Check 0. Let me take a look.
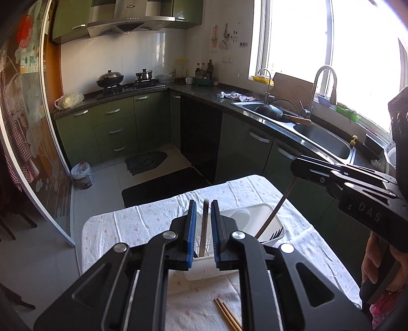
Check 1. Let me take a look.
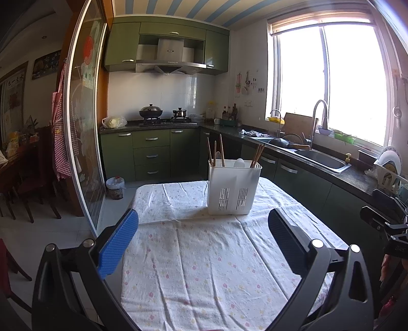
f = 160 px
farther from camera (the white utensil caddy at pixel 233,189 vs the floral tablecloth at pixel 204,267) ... the white utensil caddy
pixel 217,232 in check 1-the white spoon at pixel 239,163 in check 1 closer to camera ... pixel 217,232 in check 1
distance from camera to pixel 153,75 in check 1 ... 200.3 centimeters
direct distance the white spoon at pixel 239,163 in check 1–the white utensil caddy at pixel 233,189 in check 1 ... 7.9 centimeters
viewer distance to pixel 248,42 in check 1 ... 161.6 centimeters
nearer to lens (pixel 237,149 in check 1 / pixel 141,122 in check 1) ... pixel 237,149 in check 1
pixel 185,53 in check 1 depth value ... 203.4 centimeters
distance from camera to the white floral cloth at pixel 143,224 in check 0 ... 34.4 centimeters
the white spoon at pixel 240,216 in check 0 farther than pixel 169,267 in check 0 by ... 14.2 centimeters
